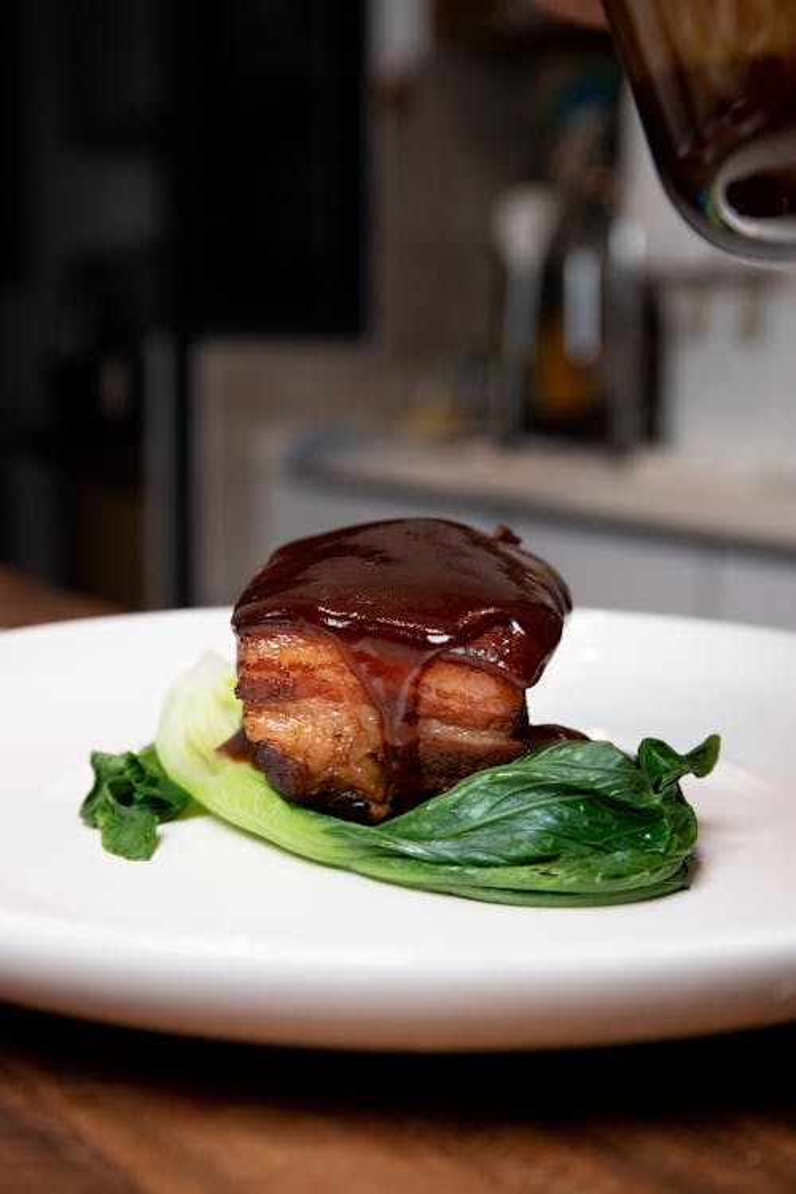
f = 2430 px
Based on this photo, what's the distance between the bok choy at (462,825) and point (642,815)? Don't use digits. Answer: thirty-seven millimetres
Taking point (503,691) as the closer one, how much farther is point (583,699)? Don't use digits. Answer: one hundred twenty-two millimetres
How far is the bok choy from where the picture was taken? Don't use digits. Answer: five hundred two millimetres
